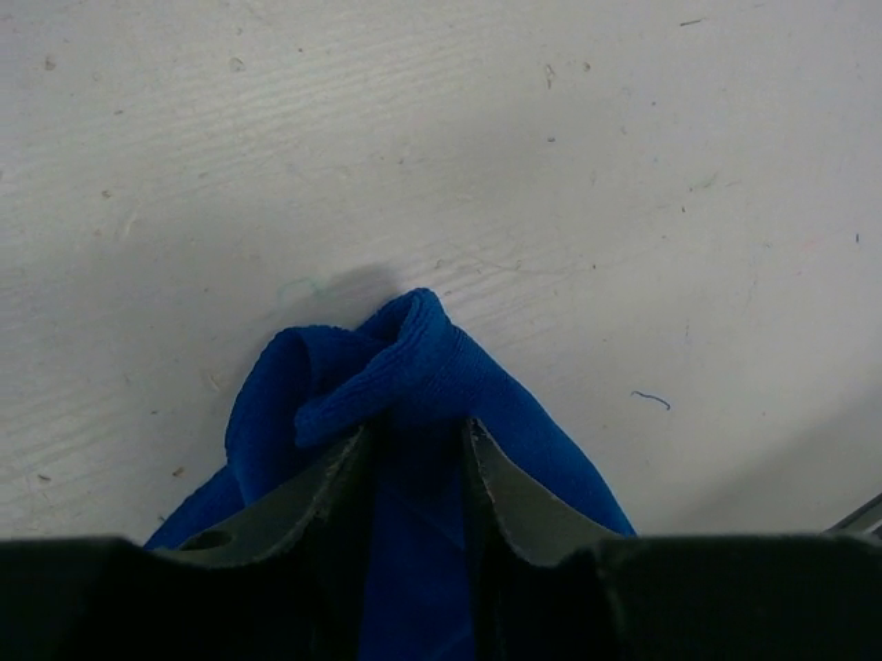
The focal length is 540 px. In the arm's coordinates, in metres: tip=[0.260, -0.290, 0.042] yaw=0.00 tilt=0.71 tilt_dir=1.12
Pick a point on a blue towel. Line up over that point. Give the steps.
Blue towel: at (408, 371)
Going straight down, the gripper lands at: (411, 413)
Error right in the image ≈ -0.001 m
Error up in the image ≈ 0.014 m
Image right, in the arm's axes = (cos(yaw), sin(yaw)) = (cos(0.00), sin(0.00)) = (1.000, 0.000)
Image up, in the arm's axes = (-sin(yaw), cos(yaw)) = (0.000, 1.000)
Move = error right × image right + error up × image up = -0.001 × (1.000, 0.000) + 0.014 × (0.000, 1.000) = (-0.001, 0.014) m
New position = tip + move = (0.260, -0.290) + (-0.001, 0.014) = (0.259, -0.276) m
Distance to move = √((-0.001)² + 0.014²) = 0.014 m
Lined up to begin with (within 0.02 m)? 0.014 < 0.02, so yes
